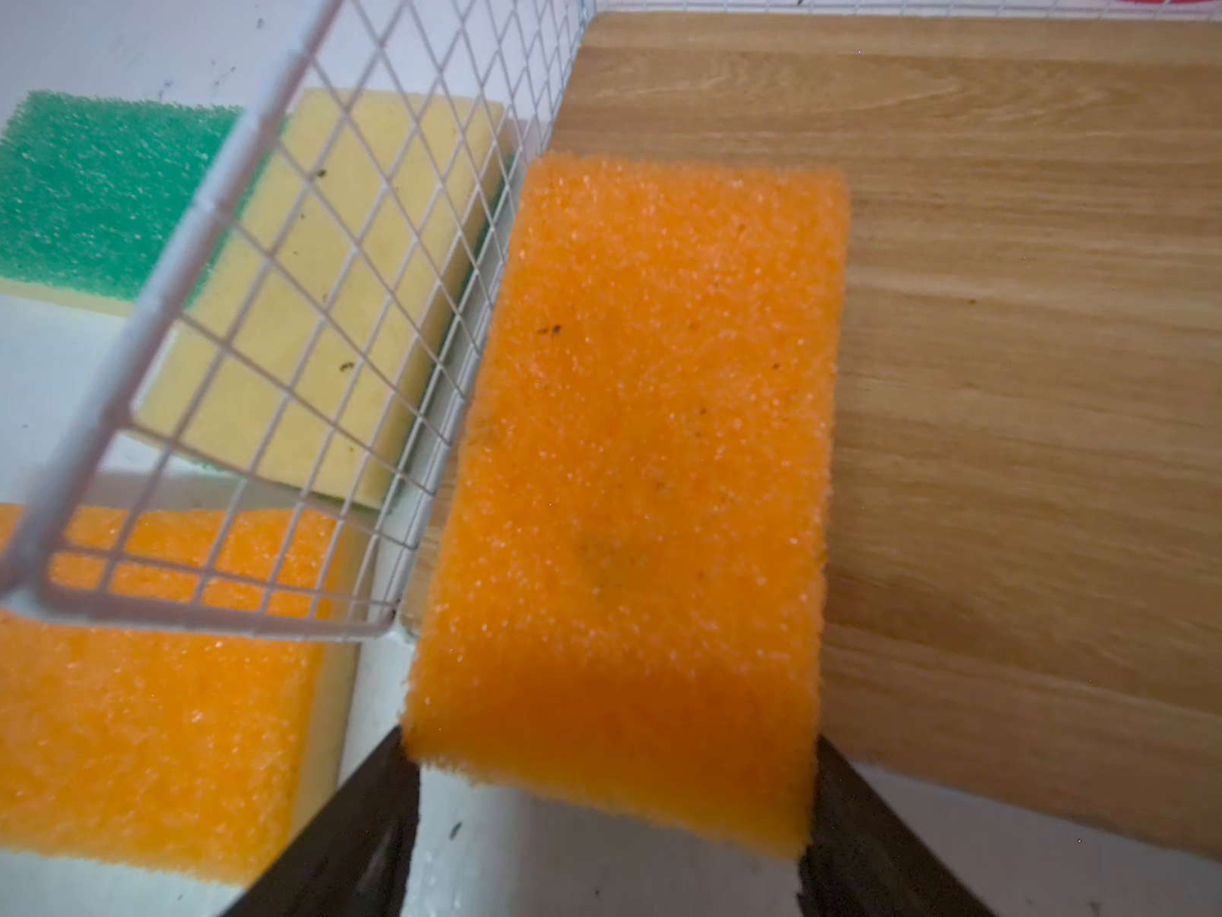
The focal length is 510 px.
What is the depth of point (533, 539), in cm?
9.3
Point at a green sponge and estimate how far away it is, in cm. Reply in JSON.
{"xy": [59, 221], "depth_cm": 16.3}
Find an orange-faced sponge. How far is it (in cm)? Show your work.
Position in the image: (614, 679)
Edge pixels: (604, 808), (652, 164)
Apparent size = √((652 - 604)² + (808 - 164)²) = 646 px
Actual size ≈ 11.7 cm
Distance = focal length × actual size / apparent size = 510 × 11.7 / 646 = 9.2 cm
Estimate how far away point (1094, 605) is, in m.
0.10
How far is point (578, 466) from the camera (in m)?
0.10
